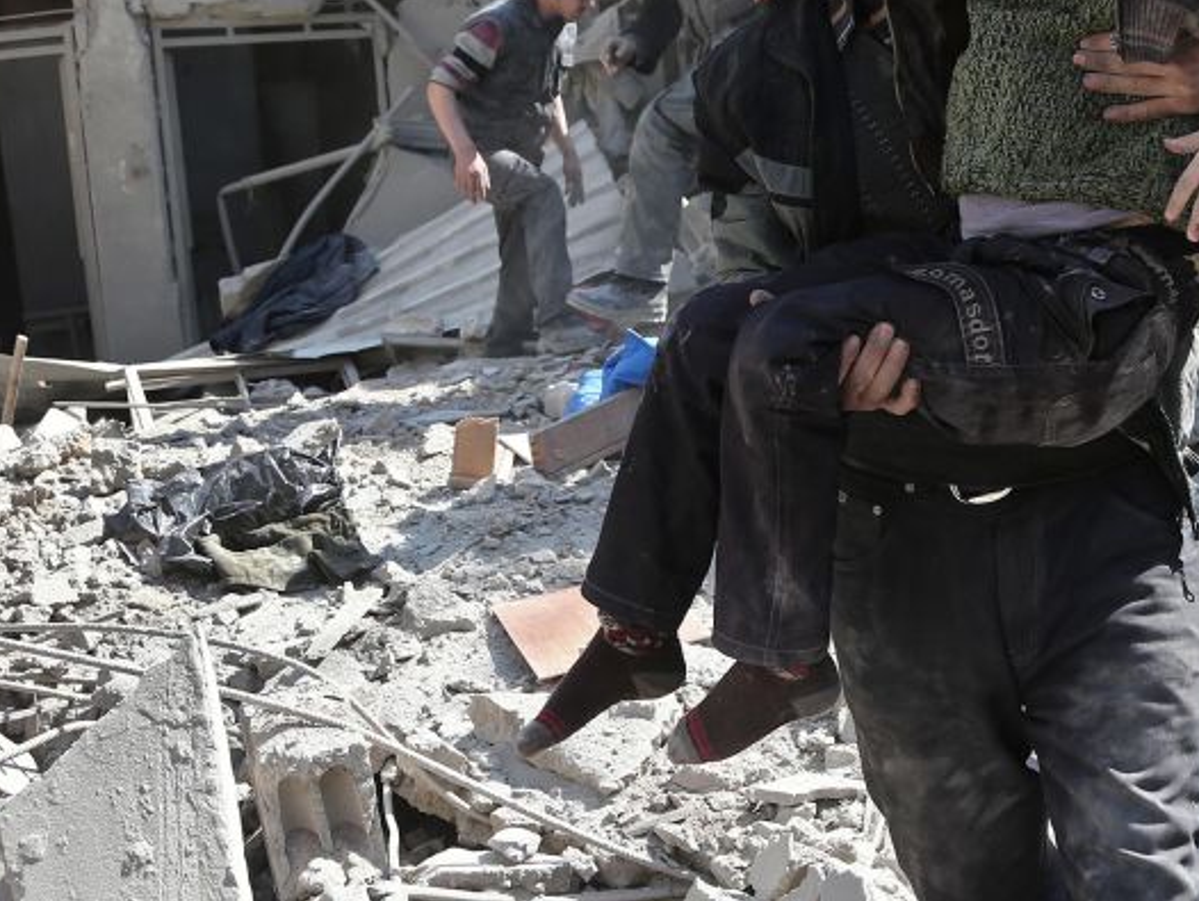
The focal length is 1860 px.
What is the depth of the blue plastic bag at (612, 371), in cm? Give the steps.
Opposite edges: (567, 417), (654, 335)
Actual span: about 37.6 cm
Apparent span = sqrt((654 - 567)^2 + (417 - 335)^2) = 120 px
Distance from the camera = focal length * actual span / apparent span = 1860 * 37.6 / 120 = 582.8 cm
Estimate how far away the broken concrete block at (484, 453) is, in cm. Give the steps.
Opposite edges: (470, 416), (470, 489)
Actual span: about 22.3 cm
Apparent span = 489 - 416 = 73 px
Distance from the camera = focal length * actual span / apparent span = 1860 * 22.3 / 73 = 568.2 cm
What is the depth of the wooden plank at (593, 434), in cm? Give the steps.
Opposite edges: (530, 453), (643, 401)
Actual span: about 37.0 cm
Apparent span = sqrt((643 - 530)^2 + (453 - 401)^2) = 124 px
Distance from the camera = focal length * actual span / apparent span = 1860 * 37.0 / 124 = 555.0 cm
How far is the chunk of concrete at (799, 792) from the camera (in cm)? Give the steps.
Opposite edges: (749, 795), (863, 783)
Actual span: about 22.7 cm
Apparent span = sqrt((863 - 749)^2 + (795 - 783)^2) = 115 px
Distance from the camera = focal length * actual span / apparent span = 1860 * 22.7 / 115 = 367.1 cm
